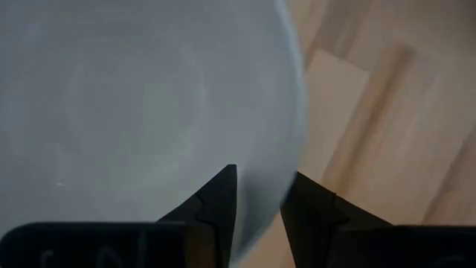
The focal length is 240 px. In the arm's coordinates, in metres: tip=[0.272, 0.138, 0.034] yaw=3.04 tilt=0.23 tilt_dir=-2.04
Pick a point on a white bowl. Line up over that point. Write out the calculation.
White bowl: at (141, 112)
Spot straight below the gripper: (250, 156)
Gap right in the image: about -0.065 m
Gap up in the image: about 0.030 m
Image right, in the arm's axes = (cos(yaw), sin(yaw)) = (cos(3.04), sin(3.04)) = (-0.995, 0.101)
Image up, in the arm's axes = (-sin(yaw), cos(yaw)) = (-0.101, -0.995)
Move = gap right * image right + gap up * image up = -0.065 * (-0.995, 0.101) + 0.030 * (-0.101, -0.995) = (0.062, -0.036) m
Goal = tip + move = (0.272, 0.138) + (0.062, -0.036) = (0.334, 0.102) m
Distance to move = sqrt(0.062^2 + (-0.036)^2) = 0.072 m
Lined up already (within 0.02 m)? 0.072 >= 0.02, so no
